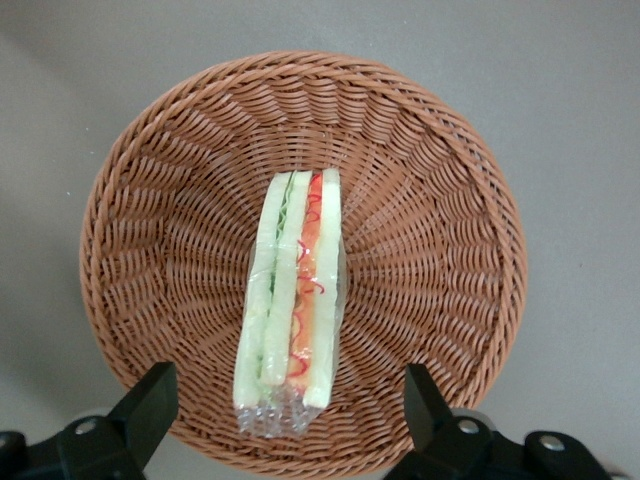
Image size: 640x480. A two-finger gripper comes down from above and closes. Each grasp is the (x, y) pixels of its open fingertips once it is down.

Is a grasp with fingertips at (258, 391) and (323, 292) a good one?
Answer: No

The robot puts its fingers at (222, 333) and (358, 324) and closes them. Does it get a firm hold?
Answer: Yes

